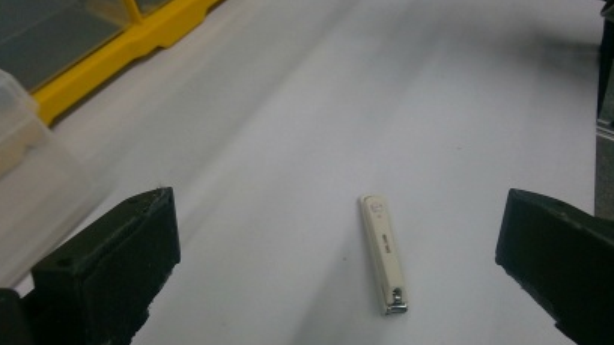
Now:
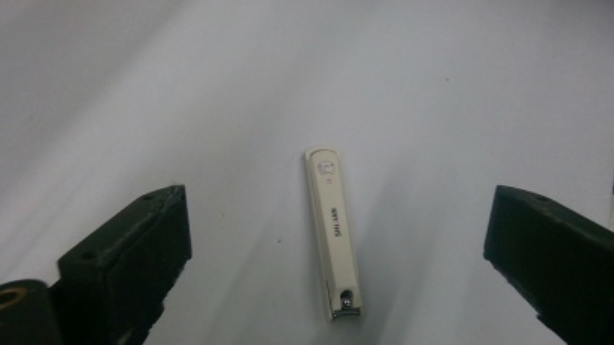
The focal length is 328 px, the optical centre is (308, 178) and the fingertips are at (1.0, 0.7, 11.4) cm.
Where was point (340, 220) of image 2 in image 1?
[389, 242]
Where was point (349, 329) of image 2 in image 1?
[399, 322]
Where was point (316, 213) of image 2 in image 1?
[371, 238]
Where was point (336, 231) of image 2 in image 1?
[387, 249]
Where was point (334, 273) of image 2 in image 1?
[387, 276]
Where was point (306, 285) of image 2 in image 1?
[365, 289]
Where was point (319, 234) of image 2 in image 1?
[374, 252]
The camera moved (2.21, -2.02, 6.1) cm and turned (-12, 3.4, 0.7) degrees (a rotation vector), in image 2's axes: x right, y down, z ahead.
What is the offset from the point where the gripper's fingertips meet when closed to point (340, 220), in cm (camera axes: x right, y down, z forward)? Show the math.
Match in image 1: (389, 242)
Lens distortion: small
Without the rotation = (389, 242) rotated by (12, -3.4, -0.7) degrees = (368, 171)
Shift in y = 171 - 220 = -49 px
Pixels from centre = 171 - 178 = -7 px
Depth = (focal length * move down - pixels from centre * move ahead) / shift = (328 * (-2.02) - (-7) * 6.1) / (-49) = (-662.56 - (-42.7)) / (-49) = -619.86 / (-49) = 12.7 cm
Right of the camera = (x - centre x) * depth / focal length = (340 - 308) * 12.7 / 328 = 1.2 cm
Down from the camera = (y - centre y) * depth / focal length = (220 - 178) * 12.7 / 328 = 1.6 cm
From the fingertips = (right, down, depth) - fingertips = (1.2, 1.6, 12.7) - (1.0, 0.7, 11.4) = (0.2, 0.9, 1.3) cm
Would the fingertips close on that exact spot? maybe
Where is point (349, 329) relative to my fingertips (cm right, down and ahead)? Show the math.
Match in image 1: (399, 322)
Lens distortion: small
Without the rotation = (399, 322) rotated by (12, -3.4, -0.7) degrees = (374, 244)
Shift in y = 244 - 329 = -85 px
Pixels from centre = 244 - 178 = 66 px
Depth = (focal length * move down - pixels from centre * move ahead) / shift = (328 * (-2.02) - 66 * 6.1) / (-85) = (-662.56 - 402.6) / (-85) = -1065.16 / (-85) = 12.5 cm
Right of the camera = (x - centre x) * depth / focal length = (349 - 308) * 12.5 / 328 = 1.6 cm
Down from the camera = (y - centre y) * depth / focal length = (329 - 178) * 12.5 / 328 = 5.8 cm
From the fingertips = (right, down, depth) - fingertips = (1.6, 5.8, 12.5) - (1.0, 0.7, 11.4) = (0.6, 5.1, 1.1) cm
Would the fingertips close on that exact spot? no
